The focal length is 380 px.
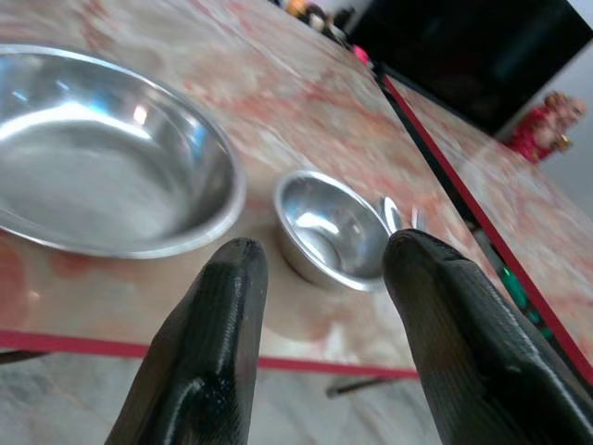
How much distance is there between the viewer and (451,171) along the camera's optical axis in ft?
2.444

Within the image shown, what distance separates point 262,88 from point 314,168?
0.510 ft

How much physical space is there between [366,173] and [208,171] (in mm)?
277

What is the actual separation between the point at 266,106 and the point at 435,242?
16.34 inches

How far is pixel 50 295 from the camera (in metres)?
0.187

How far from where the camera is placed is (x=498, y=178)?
0.885 m

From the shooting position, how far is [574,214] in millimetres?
1122

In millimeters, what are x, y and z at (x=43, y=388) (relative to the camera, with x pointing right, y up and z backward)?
(-552, -355, -804)

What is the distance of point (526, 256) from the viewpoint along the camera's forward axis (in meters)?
0.627

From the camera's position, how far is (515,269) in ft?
1.948

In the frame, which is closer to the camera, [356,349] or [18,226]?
[18,226]

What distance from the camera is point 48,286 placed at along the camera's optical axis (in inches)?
7.46

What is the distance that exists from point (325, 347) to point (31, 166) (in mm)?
219

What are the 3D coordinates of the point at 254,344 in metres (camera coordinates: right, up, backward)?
(-0.009, -0.024, -0.075)

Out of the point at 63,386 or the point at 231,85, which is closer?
the point at 231,85

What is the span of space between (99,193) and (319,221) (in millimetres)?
171

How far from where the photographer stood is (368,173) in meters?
0.499

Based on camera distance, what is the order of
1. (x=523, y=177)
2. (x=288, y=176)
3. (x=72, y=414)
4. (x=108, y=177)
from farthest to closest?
1. (x=523, y=177)
2. (x=72, y=414)
3. (x=288, y=176)
4. (x=108, y=177)

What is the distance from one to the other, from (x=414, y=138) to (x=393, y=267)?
2.700 feet

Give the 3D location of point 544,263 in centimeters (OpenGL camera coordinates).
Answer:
(42.9, -6.9, -64.9)

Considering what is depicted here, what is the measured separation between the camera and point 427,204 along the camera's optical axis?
54.4cm

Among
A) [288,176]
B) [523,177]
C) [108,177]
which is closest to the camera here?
[108,177]

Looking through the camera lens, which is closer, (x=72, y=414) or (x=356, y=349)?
(x=356, y=349)
